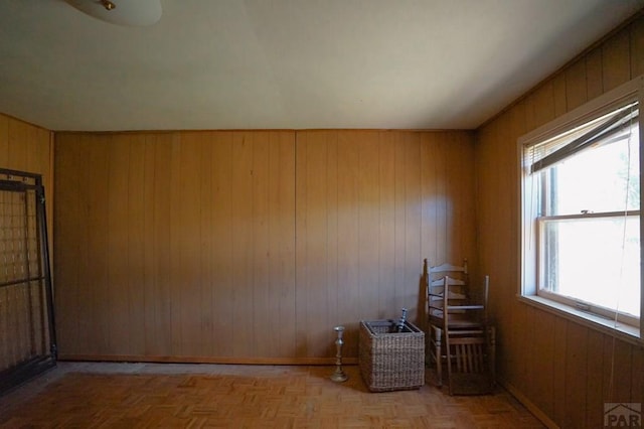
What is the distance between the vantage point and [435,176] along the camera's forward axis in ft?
9.90

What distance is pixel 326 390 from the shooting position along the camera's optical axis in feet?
8.17

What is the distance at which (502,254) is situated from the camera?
8.37 ft

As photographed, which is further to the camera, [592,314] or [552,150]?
[552,150]

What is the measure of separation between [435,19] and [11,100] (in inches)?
118

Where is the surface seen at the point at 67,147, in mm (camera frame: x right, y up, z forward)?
(-2520, 664, 3100)

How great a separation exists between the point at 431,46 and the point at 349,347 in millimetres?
2535

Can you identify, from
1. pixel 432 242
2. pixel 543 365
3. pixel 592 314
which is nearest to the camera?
pixel 592 314

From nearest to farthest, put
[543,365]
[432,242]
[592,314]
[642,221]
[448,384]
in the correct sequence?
[642,221] < [592,314] < [543,365] < [448,384] < [432,242]

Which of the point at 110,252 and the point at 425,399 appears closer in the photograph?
the point at 425,399

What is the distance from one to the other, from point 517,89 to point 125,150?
11.3 feet

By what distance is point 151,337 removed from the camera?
3021 millimetres

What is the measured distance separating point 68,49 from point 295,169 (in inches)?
71.0

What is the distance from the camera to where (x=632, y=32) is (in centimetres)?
146

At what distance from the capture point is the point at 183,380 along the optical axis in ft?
8.75

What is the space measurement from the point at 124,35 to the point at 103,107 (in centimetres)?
123

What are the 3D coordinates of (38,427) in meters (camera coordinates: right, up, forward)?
(-1.86, -1.39, 2.05)

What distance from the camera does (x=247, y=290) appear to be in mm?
3016

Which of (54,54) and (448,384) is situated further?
(448,384)

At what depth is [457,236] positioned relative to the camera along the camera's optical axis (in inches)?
118

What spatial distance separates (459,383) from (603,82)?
2252 mm

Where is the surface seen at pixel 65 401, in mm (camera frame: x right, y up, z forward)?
(-1928, -1405, 2354)

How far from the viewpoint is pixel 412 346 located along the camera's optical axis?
8.20ft
